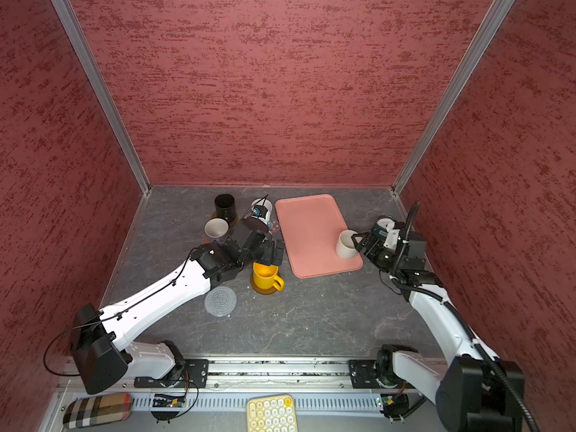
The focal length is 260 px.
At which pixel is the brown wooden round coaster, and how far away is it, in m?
(264, 291), 0.911 m
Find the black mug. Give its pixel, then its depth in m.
(225, 203), 1.040 m
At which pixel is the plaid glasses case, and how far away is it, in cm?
(116, 406), 68.7 cm
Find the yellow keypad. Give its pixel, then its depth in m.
(274, 409), 0.691 m
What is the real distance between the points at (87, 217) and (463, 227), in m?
1.239
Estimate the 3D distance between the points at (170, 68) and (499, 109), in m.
0.989
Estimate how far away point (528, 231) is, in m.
0.660
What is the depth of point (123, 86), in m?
0.910
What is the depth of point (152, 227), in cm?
109.9
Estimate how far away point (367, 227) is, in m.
1.098
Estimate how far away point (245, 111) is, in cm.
97.2
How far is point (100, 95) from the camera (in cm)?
91.3
